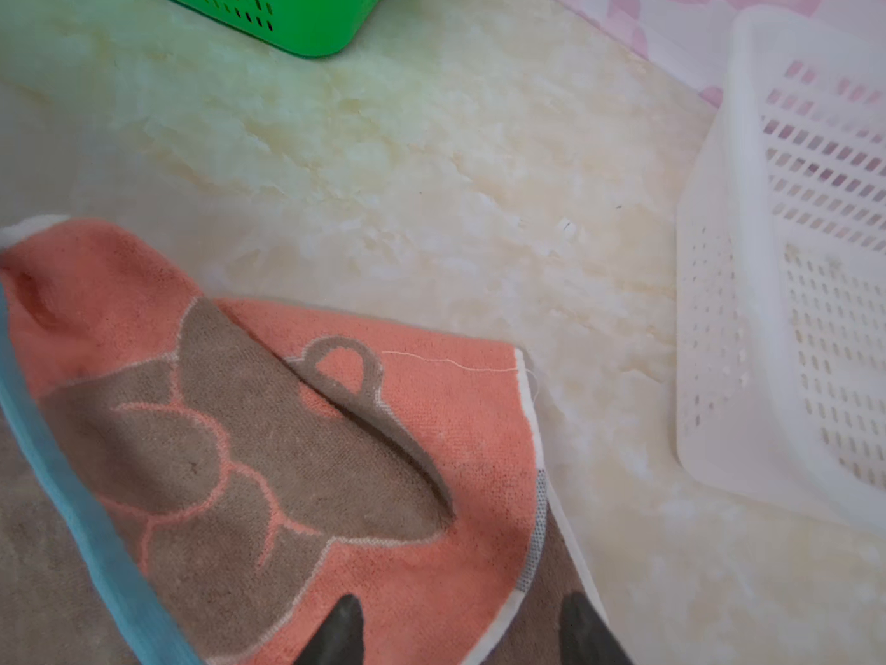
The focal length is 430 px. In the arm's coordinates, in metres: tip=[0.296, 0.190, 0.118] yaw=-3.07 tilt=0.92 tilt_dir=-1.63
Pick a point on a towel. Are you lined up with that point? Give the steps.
Towel: at (299, 457)
Going straight down, the gripper lands at: (418, 604)
Error right in the picture: about -0.052 m
Error up in the picture: about 0.054 m
Picture right, in the arm's axes = (cos(yaw), sin(yaw)) = (cos(-3.07), sin(-3.07)) = (-0.997, -0.072)
Picture up, in the arm's axes = (-sin(yaw), cos(yaw)) = (0.072, -0.997)
Move = error right * picture right + error up * picture up = -0.052 * (-0.997, -0.072) + 0.054 * (0.072, -0.997) = (0.056, -0.050) m
New position = tip + move = (0.296, 0.190) + (0.056, -0.050) = (0.352, 0.140) m
Length of the move = sqrt(0.056^2 + (-0.050)^2) = 0.075 m
Lined up (within 0.02 m)? 0.075 >= 0.02, so no
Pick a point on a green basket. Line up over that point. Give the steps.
Green basket: at (307, 21)
Going straight down, the gripper lands at: (418, 604)
Error right in the picture: about -0.082 m
Error up in the picture: about 0.313 m
Picture right, in the arm's axes = (cos(yaw), sin(yaw)) = (cos(-3.07), sin(-3.07)) = (-0.997, -0.072)
Picture up, in the arm's axes = (-sin(yaw), cos(yaw)) = (0.072, -0.997)
Move = error right * picture right + error up * picture up = -0.082 * (-0.997, -0.072) + 0.313 * (0.072, -0.997) = (0.104, -0.306) m
New position = tip + move = (0.296, 0.190) + (0.104, -0.306) = (0.400, -0.116) m
Length of the move = sqrt(0.104^2 + (-0.306)^2) = 0.323 m
Lined up already (within 0.02 m)? 0.323 >= 0.02, so no
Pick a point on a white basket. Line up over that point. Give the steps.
White basket: at (876, 207)
Going straight down, the gripper lands at: (418, 604)
Error right in the picture: about 0.306 m
Error up in the picture: about 0.223 m
Picture right, in the arm's axes = (cos(yaw), sin(yaw)) = (cos(-3.07), sin(-3.07)) = (-0.997, -0.072)
Picture up, in the arm's axes = (-sin(yaw), cos(yaw)) = (0.072, -0.997)
Move = error right * picture right + error up * picture up = 0.306 * (-0.997, -0.072) + 0.223 * (0.072, -0.997) = (-0.289, -0.244) m
New position = tip + move = (0.296, 0.190) + (-0.289, -0.244) = (0.007, -0.054) m
Length of the move = sqrt((-0.289)^2 + (-0.244)^2) = 0.378 m
Lined up already (within 0.02 m)? 0.378 >= 0.02, so no
